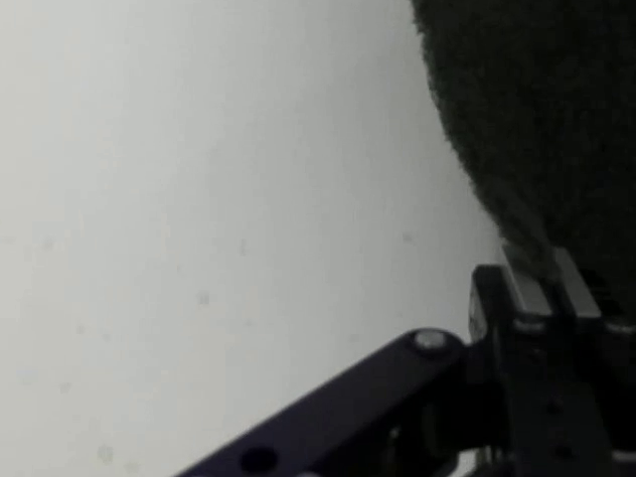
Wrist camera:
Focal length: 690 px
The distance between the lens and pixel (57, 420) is 23.7 cm.
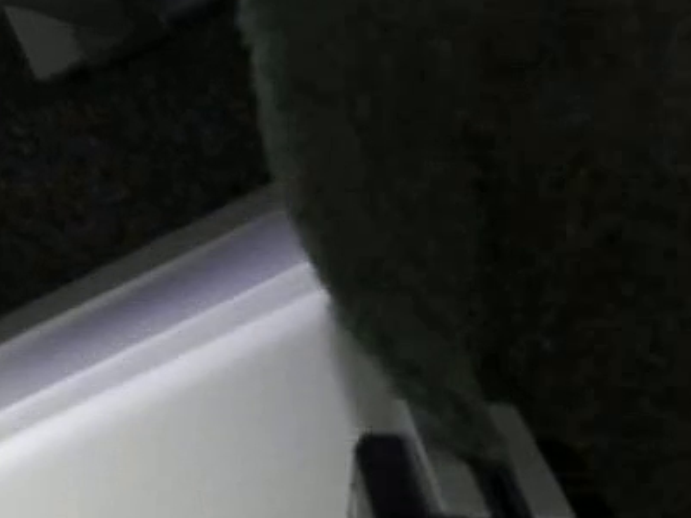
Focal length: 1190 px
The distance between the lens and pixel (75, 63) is 102.0 cm.
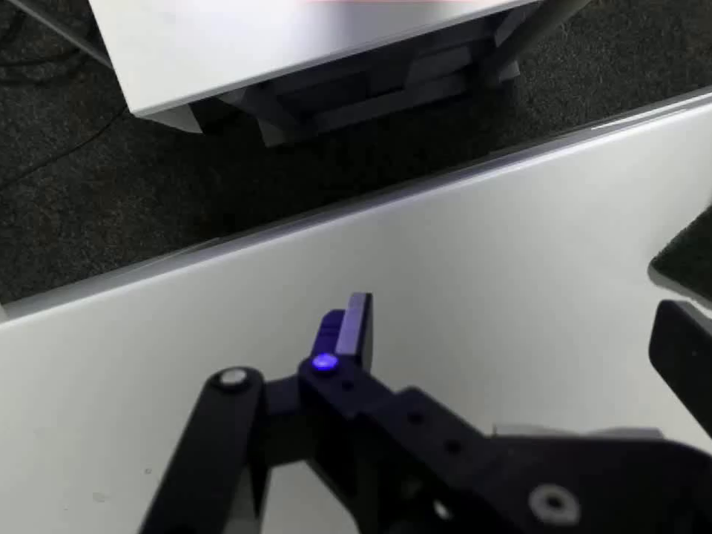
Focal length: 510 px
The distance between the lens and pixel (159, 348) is 36.3 cm.
